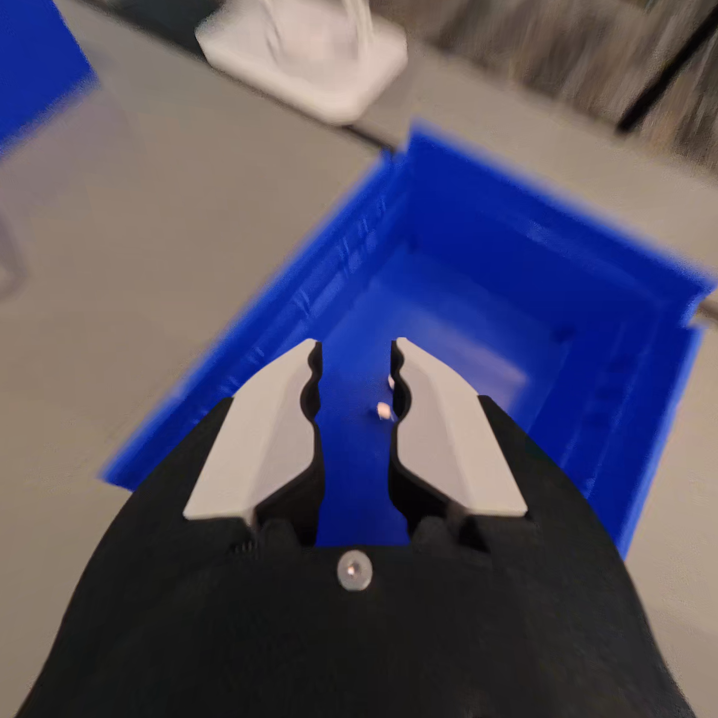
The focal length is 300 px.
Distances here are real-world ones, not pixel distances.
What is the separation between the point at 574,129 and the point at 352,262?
0.349 metres

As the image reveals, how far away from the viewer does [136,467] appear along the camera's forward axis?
0.498ft

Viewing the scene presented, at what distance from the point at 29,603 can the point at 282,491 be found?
28.8 centimetres

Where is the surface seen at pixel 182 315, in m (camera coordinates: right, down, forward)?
(-0.161, -0.040, 0.276)

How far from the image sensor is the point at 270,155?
0.333 m

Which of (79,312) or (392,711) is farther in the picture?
(79,312)

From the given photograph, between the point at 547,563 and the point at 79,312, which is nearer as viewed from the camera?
the point at 547,563

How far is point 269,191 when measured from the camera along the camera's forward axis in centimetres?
31.9

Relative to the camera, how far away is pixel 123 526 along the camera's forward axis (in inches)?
2.38

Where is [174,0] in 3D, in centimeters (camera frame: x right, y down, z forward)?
(-24.8, -48.1, 40.6)

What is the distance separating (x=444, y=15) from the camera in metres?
1.614

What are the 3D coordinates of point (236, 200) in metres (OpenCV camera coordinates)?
(-0.128, -0.165, 0.314)

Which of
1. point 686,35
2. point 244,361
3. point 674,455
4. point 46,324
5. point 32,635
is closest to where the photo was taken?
point 244,361

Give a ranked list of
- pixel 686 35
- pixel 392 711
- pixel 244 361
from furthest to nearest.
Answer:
pixel 686 35 → pixel 244 361 → pixel 392 711

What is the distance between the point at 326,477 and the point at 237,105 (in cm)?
42.2

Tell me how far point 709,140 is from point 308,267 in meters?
2.210

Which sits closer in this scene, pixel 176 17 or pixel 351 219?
pixel 351 219

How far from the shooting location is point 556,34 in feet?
5.211

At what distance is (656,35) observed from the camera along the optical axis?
160.5 cm

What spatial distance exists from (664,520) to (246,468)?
0.323 m

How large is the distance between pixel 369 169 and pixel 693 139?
1.990 meters

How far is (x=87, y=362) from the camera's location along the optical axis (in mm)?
261

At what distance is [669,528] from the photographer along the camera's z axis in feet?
0.759
